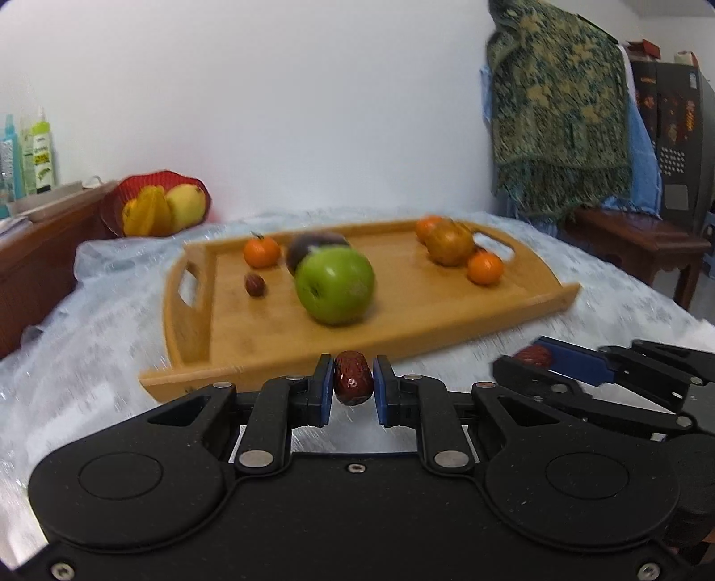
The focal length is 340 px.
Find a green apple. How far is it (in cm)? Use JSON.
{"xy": [336, 277], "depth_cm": 23.3}
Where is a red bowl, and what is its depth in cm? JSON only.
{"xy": [128, 190], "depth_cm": 53.8}
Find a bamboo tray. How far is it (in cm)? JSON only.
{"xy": [234, 338], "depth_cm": 24.2}
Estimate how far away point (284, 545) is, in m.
0.04
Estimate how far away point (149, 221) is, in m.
0.45
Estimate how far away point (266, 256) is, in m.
0.35
